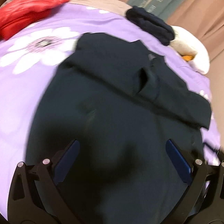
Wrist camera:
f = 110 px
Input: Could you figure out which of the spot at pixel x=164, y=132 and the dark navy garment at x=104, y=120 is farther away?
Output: the spot at pixel x=164, y=132
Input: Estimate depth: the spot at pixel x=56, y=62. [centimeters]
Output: 21.9cm
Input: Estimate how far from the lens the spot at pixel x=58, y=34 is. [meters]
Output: 0.266m
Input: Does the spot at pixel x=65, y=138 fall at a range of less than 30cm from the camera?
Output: yes
